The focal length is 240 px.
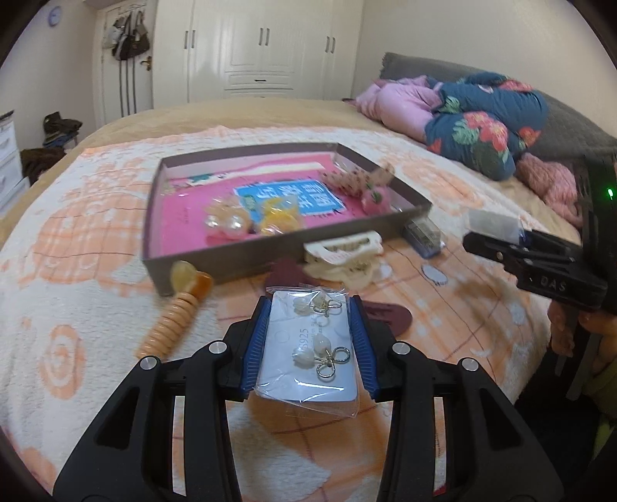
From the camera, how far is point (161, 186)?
258mm

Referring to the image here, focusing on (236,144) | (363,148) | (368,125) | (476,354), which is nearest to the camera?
(476,354)

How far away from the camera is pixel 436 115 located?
0.709 metres

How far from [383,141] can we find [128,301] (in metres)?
0.693

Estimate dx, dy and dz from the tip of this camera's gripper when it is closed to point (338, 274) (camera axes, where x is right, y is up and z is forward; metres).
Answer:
(0.023, 0.013, 0.051)

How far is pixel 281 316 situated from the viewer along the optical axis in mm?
108

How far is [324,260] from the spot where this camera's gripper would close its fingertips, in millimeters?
54

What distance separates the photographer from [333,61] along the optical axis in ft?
7.238

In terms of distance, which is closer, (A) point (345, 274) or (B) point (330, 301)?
(B) point (330, 301)

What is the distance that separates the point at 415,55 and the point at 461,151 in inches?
70.59

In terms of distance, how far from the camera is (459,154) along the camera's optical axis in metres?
0.621

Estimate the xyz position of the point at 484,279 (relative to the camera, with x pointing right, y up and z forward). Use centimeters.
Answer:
(19.4, -3.7, 20.7)

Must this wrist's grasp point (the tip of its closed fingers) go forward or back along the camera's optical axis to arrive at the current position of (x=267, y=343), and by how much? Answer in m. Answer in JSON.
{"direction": "back", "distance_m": 0.034}

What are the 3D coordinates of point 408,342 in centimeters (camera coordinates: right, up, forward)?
(7.1, -6.8, 14.8)

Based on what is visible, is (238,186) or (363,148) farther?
(363,148)

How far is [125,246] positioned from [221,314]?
0.140 meters

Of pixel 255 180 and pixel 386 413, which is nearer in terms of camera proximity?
pixel 386 413

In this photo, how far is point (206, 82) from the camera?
190.2cm

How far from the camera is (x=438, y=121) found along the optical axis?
66.4cm

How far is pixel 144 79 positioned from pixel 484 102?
3.232m

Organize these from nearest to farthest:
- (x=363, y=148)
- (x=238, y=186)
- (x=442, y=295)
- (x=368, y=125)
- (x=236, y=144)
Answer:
(x=442, y=295) < (x=238, y=186) < (x=236, y=144) < (x=363, y=148) < (x=368, y=125)

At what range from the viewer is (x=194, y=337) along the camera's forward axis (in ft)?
0.443

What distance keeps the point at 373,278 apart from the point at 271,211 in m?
0.119

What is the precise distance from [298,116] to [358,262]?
32.40 inches

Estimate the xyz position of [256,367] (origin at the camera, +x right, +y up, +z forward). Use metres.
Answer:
(-0.019, -0.043, 0.076)

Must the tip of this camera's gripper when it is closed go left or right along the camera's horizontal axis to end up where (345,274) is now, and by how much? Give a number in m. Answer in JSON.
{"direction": "right", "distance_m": 0.029}

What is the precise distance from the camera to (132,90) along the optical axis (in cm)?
182.3
